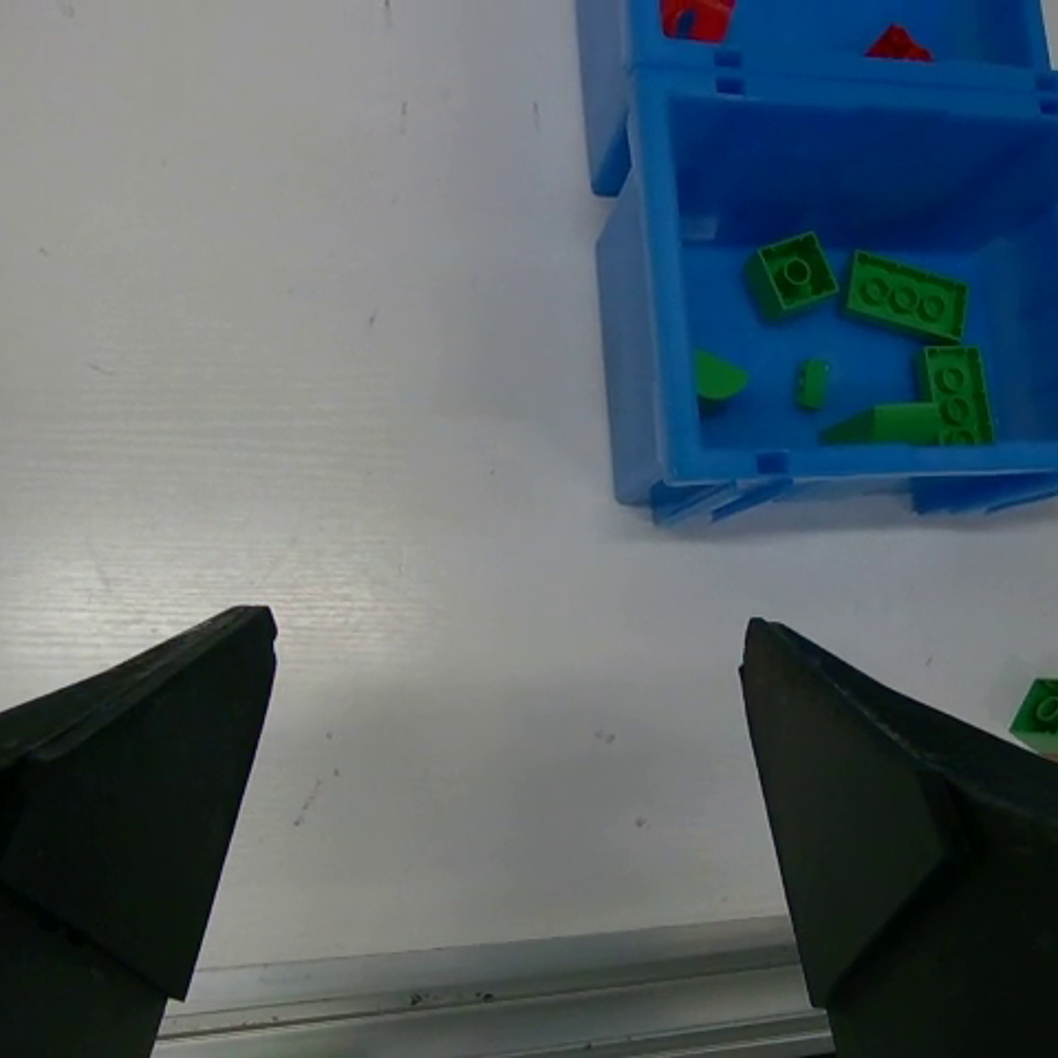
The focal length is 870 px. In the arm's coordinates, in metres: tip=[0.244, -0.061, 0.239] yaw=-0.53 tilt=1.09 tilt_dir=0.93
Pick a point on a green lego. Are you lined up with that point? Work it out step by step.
Green lego: at (898, 296)
Where the gripper would land if it went straight down: (419, 675)
Offset right in the image ≈ 0.226 m
Offset up in the image ≈ 0.184 m
Image right, in the arm's axes = (cos(yaw), sin(yaw)) = (cos(-0.53), sin(-0.53)) = (0.863, -0.506)
Image up, in the arm's axes = (-sin(yaw), cos(yaw)) = (0.506, 0.863)
Move = offset right × image right + offset up × image up = 0.226 × (0.863, -0.506) + 0.184 × (0.506, 0.863) = (0.288, 0.044) m
New position = tip + move = (0.244, -0.061) + (0.288, 0.044) = (0.532, -0.017) m
Length of the move = √(0.288² + 0.044²) = 0.291 m
Lined up (within 0.02 m)? 0.291 ≥ 0.02, so no
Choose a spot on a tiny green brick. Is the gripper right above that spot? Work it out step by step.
Tiny green brick: at (814, 373)
Where the gripper would land if it went straight down: (419, 675)
Offset right in the image ≈ 0.181 m
Offset up in the image ≈ 0.142 m
Image right, in the arm's axes = (cos(yaw), sin(yaw)) = (cos(-0.53), sin(-0.53)) = (0.863, -0.506)
Image up, in the arm's axes = (-sin(yaw), cos(yaw)) = (0.506, 0.863)
Move = offset right × image right + offset up × image up = 0.181 × (0.863, -0.506) + 0.142 × (0.506, 0.863) = (0.228, 0.031) m
New position = tip + move = (0.244, -0.061) + (0.228, 0.031) = (0.472, -0.030) m
Length of the move = √(0.228² + 0.031²) = 0.230 m
Lined up (within 0.02 m)? 0.230 ≥ 0.02, so no
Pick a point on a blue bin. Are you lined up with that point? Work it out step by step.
Blue bin: at (966, 186)
Where the gripper would land if it went straight down: (419, 675)
Offset right in the image ≈ 0.230 m
Offset up in the image ≈ 0.213 m
Image right, in the arm's axes = (cos(yaw), sin(yaw)) = (cos(-0.53), sin(-0.53)) = (0.863, -0.506)
Image up, in the arm's axes = (-sin(yaw), cos(yaw)) = (0.506, 0.863)
Move = offset right × image right + offset up × image up = 0.230 × (0.863, -0.506) + 0.213 × (0.506, 0.863) = (0.306, 0.067) m
New position = tip + move = (0.244, -0.061) + (0.306, 0.067) = (0.550, 0.006) m
Length of the move = √(0.306² + 0.067²) = 0.313 m
Lined up (within 0.02 m)? 0.313 ≥ 0.02, so no
